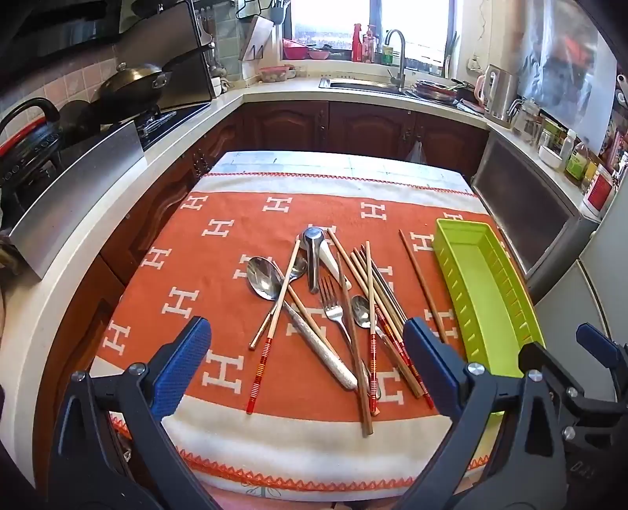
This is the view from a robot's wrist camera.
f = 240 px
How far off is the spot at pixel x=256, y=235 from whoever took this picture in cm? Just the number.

37.9

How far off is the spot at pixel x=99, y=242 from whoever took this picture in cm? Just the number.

27.5

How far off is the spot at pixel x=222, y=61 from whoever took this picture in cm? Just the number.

82.2

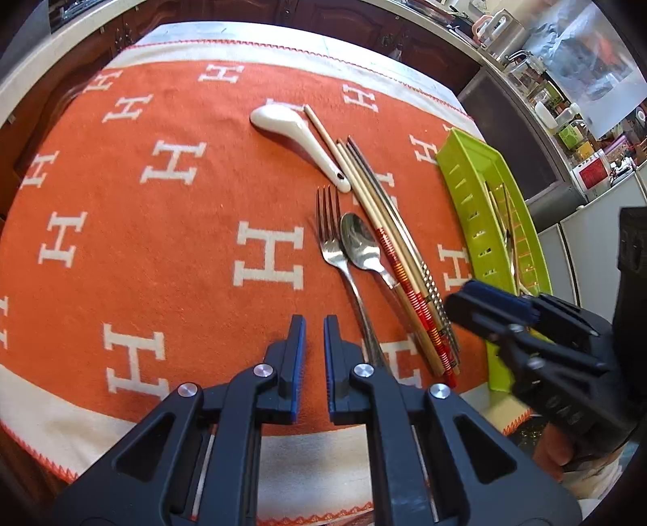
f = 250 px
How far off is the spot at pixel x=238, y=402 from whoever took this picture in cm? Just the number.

6.2

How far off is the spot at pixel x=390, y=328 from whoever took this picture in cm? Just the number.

17.1

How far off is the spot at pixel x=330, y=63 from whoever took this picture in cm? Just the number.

29.0

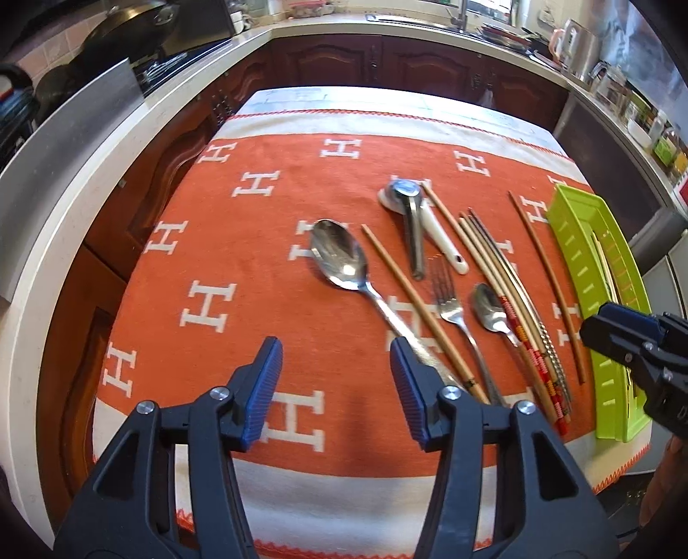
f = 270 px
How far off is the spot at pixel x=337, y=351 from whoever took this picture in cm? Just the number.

18.8

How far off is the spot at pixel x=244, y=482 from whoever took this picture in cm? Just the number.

13.6

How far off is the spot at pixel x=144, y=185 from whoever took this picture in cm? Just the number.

28.7

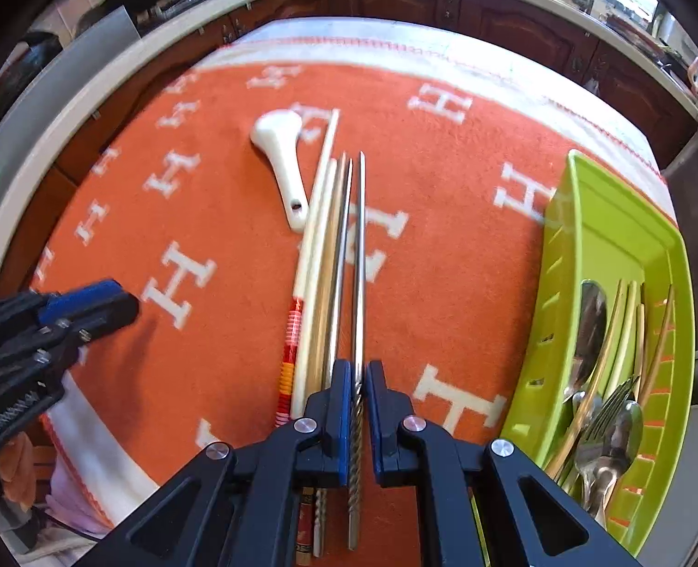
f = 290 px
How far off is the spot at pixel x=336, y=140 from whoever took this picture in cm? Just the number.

18.2

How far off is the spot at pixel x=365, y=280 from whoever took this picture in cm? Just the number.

14.3

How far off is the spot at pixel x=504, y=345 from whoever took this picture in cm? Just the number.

12.5

